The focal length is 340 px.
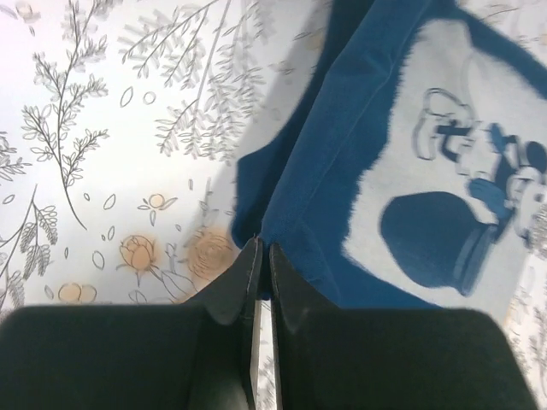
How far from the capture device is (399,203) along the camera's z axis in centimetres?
23.5

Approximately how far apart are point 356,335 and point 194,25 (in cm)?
19.6

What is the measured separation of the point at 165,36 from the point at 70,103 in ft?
0.200

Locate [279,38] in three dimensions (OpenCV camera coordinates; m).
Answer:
(0.008, -0.102, 0.201)

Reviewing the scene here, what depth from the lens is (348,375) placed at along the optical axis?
29 millimetres

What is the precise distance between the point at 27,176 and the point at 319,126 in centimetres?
15.2

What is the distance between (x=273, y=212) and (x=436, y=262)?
0.491 feet

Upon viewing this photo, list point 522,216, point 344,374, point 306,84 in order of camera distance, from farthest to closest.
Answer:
point 522,216 > point 306,84 > point 344,374

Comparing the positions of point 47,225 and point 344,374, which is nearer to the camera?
point 344,374

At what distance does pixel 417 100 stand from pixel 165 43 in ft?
0.564

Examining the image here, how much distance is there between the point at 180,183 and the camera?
7.32 inches

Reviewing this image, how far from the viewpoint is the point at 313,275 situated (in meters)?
0.204

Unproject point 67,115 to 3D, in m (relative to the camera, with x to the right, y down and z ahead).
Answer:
(-0.100, -0.046, 0.166)

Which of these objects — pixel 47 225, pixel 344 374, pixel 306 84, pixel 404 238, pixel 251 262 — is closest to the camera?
pixel 344 374

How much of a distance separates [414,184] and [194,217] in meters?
0.156

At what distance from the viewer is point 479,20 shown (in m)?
0.250

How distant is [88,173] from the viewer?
0.559 ft

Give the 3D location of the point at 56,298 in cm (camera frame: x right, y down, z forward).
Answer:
(-10.6, 4.6, 16.8)

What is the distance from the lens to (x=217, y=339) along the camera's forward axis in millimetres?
44

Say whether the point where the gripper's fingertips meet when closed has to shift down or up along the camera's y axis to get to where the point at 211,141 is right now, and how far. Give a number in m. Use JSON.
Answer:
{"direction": "up", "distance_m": 0.056}

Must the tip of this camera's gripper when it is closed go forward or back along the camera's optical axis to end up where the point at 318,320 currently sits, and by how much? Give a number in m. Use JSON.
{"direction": "back", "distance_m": 0.117}

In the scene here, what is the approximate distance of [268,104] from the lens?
0.659 ft

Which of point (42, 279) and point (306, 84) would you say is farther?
point (306, 84)

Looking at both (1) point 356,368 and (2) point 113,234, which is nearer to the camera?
(1) point 356,368

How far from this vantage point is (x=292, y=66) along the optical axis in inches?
8.05

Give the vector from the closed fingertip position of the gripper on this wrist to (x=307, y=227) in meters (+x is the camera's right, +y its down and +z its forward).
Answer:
(0.027, -0.006, 0.060)

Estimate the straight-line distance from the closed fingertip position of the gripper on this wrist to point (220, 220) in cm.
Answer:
5.3
